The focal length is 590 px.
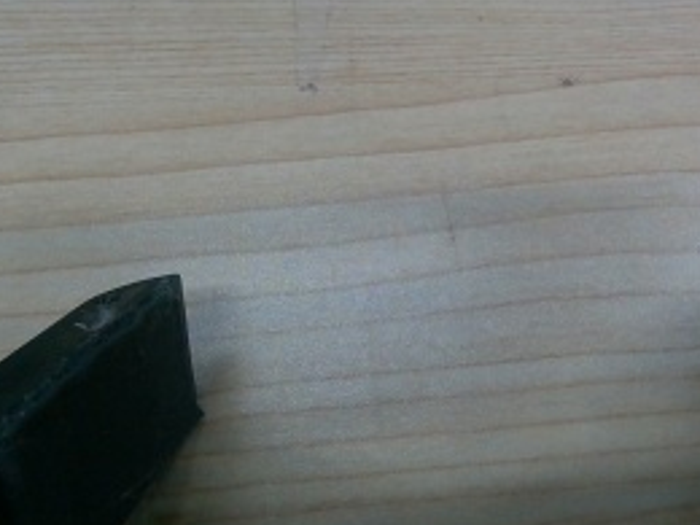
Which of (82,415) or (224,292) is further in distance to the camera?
(224,292)

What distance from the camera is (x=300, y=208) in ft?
0.374

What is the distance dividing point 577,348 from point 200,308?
6.6cm

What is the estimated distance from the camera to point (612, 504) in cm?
8.4

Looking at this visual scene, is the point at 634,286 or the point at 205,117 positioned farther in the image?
the point at 205,117

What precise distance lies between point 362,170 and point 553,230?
3.9 cm

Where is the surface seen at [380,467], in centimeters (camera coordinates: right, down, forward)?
(0.5, 3.2, 9.1)

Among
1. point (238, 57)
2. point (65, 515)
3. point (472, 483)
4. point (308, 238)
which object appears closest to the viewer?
point (65, 515)

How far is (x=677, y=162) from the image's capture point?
0.109 metres

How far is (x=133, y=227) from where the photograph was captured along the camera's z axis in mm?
116

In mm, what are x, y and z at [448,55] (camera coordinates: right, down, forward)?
(22, -46, 128)

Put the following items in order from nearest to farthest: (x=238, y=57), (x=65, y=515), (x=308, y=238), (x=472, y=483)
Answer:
(x=65, y=515) < (x=472, y=483) < (x=308, y=238) < (x=238, y=57)

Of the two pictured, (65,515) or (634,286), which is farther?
(634,286)

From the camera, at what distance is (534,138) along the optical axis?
116mm

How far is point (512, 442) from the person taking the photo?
9.0cm

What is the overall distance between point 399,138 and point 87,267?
64mm

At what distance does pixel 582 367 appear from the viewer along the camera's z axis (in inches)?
3.70

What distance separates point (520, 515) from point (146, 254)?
7.9 cm

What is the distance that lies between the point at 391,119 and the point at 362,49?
0.068ft

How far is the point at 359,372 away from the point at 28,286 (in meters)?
0.062

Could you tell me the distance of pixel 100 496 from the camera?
69mm

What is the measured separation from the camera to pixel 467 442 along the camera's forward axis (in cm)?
9.1

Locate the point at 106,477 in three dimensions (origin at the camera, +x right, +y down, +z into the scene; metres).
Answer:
(-0.028, 0.025, 0.070)
